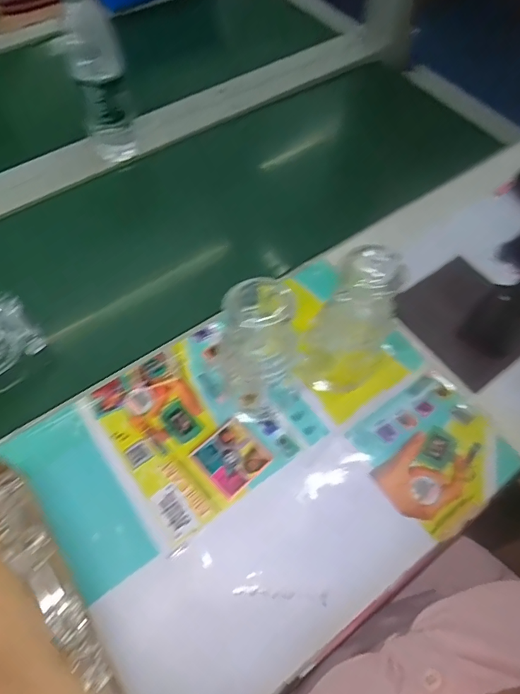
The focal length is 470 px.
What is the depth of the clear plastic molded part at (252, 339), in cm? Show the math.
Opposite edges: (256, 277), (256, 419)
Real size ≈ 13.0 cm
Size in the image = 419 - 277 = 142 px
Depth = focal length × real size / size in the image = 470 × 13.0 / 142 = 43.0 cm
